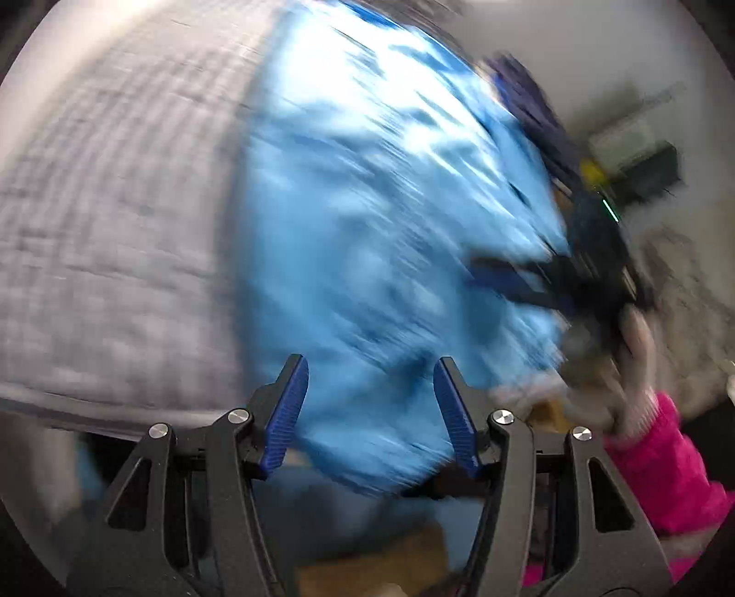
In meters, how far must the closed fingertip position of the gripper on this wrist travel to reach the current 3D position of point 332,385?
0.062

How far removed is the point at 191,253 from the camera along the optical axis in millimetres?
157

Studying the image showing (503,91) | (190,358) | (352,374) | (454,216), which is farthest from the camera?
(503,91)

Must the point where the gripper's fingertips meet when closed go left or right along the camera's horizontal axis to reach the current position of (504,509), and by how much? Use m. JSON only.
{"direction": "right", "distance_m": 0.031}

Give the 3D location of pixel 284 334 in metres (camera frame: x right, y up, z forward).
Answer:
(-0.054, -0.026, 0.174)

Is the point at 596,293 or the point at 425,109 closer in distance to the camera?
the point at 596,293

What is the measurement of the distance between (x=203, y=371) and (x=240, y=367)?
0.079 feet

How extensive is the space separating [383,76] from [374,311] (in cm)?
35.4

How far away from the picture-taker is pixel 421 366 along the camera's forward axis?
22.4cm

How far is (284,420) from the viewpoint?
8.8 centimetres

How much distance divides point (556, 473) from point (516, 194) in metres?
0.483

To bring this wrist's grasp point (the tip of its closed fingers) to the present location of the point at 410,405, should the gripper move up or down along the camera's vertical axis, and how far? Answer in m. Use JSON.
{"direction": "down", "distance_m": 0.054}

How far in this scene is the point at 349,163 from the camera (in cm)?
23.8

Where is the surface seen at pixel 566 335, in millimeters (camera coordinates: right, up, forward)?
(214, -46, 250)

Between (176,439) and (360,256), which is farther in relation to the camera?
(360,256)

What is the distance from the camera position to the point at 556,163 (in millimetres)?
486

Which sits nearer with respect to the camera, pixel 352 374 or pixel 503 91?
pixel 352 374

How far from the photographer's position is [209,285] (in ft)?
0.523

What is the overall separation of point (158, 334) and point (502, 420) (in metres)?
0.176

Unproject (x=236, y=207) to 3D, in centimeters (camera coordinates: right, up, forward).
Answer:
(-9.6, 6.1, 18.3)

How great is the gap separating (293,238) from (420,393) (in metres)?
0.153

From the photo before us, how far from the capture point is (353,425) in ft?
0.594

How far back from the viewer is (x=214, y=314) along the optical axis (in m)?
0.157

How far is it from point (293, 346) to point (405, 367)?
9.0 cm

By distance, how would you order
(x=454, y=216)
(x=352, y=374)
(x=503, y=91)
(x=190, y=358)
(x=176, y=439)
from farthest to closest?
1. (x=503, y=91)
2. (x=454, y=216)
3. (x=352, y=374)
4. (x=190, y=358)
5. (x=176, y=439)

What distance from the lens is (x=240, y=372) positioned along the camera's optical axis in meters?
0.155

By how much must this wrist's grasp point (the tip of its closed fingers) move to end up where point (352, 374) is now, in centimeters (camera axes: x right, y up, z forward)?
(-1.1, -2.2, 6.1)
